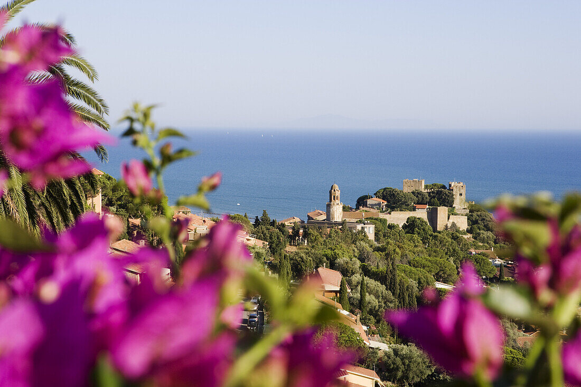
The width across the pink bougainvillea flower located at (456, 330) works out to 4.0 cm.
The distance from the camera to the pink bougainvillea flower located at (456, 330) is 26.4 cm.
